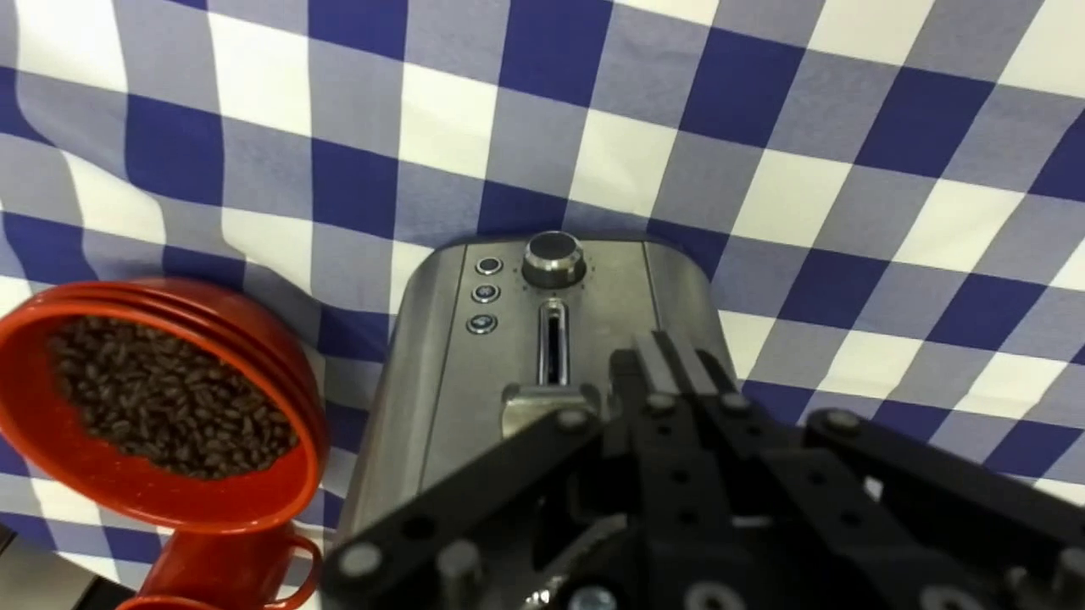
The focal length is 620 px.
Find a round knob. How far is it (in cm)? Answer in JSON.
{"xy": [555, 268], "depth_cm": 24.4}
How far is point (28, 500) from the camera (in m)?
0.438
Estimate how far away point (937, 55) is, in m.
0.243
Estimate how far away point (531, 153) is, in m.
0.273
